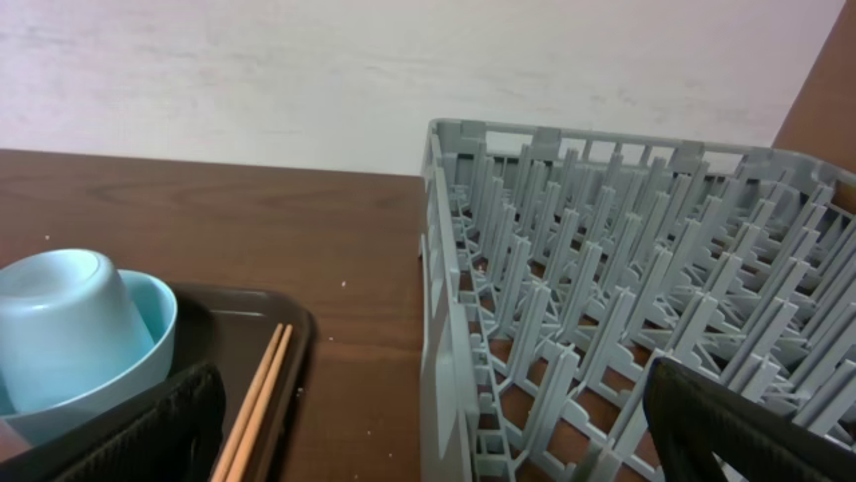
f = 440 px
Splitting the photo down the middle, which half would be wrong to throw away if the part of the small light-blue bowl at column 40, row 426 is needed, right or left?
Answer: left
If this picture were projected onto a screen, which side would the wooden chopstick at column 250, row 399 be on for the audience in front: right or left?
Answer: left
